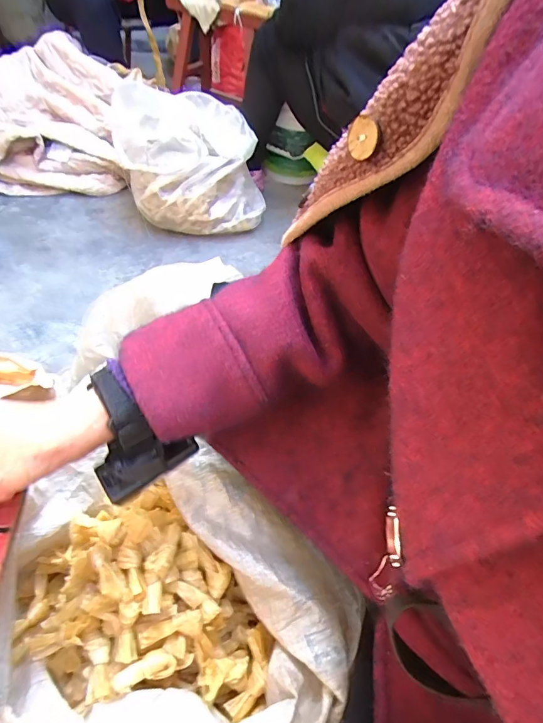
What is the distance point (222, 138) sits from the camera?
1.124 m

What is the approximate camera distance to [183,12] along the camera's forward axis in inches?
51.81

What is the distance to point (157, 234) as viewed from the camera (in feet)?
3.611

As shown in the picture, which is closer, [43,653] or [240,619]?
[43,653]

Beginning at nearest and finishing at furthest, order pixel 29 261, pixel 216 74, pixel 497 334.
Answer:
pixel 497 334 → pixel 29 261 → pixel 216 74

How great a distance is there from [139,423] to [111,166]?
3.805ft

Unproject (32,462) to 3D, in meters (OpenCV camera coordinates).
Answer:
(-0.138, 0.058, 0.233)

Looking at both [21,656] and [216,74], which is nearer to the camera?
[21,656]

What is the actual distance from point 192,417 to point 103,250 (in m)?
0.967

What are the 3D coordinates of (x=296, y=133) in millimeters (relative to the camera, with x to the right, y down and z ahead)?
(78, -718, 1270)

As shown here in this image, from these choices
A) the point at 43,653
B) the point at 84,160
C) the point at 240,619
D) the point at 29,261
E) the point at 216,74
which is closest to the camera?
the point at 43,653

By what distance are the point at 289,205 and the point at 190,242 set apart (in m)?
0.361

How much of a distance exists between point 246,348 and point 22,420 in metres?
0.144

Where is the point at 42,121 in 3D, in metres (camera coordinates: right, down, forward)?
(-0.654, -0.688, 1.153)

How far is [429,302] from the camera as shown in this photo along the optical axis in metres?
0.166

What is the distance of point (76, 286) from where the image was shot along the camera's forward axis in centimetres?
99.5

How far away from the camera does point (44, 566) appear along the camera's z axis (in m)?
0.391

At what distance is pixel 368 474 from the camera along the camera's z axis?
0.312 m

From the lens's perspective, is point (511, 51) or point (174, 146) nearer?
point (511, 51)

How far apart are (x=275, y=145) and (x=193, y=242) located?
47.7 centimetres

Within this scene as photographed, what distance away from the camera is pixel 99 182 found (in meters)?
1.223

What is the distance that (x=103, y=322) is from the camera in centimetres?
42.8

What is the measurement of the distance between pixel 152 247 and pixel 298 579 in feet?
3.058
